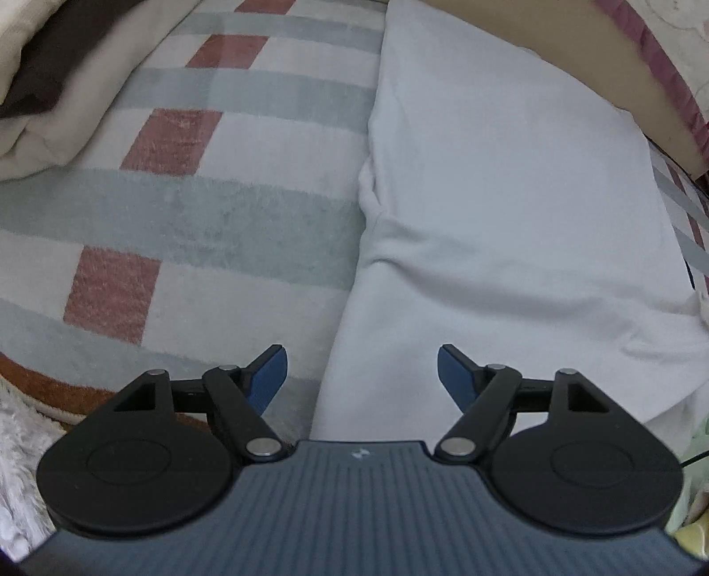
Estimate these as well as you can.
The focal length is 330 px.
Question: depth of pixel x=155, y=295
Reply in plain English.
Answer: From where the picture was taken, pixel x=155, y=295 is about 16.6 cm away.

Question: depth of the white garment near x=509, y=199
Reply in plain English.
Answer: From where the picture was taken, the white garment near x=509, y=199 is about 23.4 cm away.

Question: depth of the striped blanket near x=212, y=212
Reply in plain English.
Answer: From where the picture was taken, the striped blanket near x=212, y=212 is about 19.0 cm away.

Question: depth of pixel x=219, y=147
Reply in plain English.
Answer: From where the picture was taken, pixel x=219, y=147 is about 20.7 cm away.

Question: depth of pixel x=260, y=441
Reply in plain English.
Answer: From where the picture was taken, pixel x=260, y=441 is about 6.2 cm away.

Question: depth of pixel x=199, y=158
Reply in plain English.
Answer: From where the picture was taken, pixel x=199, y=158 is about 20.1 cm away.

